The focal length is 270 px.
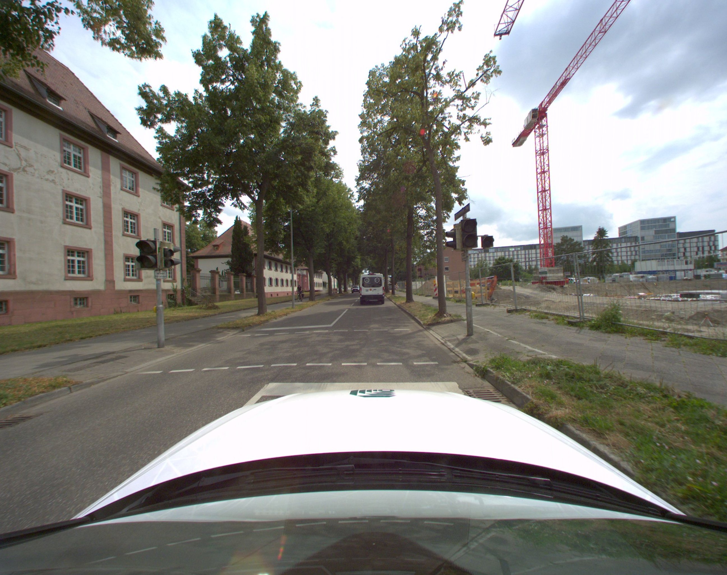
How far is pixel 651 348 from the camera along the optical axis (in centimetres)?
483

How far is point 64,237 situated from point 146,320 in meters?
9.33

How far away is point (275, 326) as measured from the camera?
38.2 feet

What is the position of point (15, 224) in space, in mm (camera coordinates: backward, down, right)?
(-13974, -3114, -18118)

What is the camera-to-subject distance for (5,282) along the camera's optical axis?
44.2 feet

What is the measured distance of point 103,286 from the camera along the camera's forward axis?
18.4 metres

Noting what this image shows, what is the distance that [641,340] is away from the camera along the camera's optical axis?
5489 mm

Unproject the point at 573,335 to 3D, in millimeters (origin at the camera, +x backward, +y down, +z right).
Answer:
(-6370, 1140, 4801)

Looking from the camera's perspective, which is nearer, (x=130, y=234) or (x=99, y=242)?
(x=99, y=242)

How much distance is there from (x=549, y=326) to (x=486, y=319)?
216 cm

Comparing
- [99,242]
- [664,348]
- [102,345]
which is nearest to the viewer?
[664,348]

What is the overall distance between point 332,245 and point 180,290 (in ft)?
59.9

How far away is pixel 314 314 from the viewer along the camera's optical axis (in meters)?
15.8

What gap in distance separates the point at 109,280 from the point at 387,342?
21761mm

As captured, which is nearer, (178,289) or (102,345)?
(102,345)

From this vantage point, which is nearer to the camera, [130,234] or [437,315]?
[437,315]

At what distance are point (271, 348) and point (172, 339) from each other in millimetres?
4114

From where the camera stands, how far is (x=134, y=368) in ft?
19.4

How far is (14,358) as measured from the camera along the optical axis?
643cm

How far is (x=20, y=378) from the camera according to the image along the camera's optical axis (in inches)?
185

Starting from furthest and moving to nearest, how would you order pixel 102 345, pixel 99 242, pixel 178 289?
pixel 178 289
pixel 99 242
pixel 102 345

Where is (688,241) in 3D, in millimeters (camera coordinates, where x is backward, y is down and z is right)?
(-4908, -798, 5780)

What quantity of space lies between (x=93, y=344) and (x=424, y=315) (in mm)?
10949
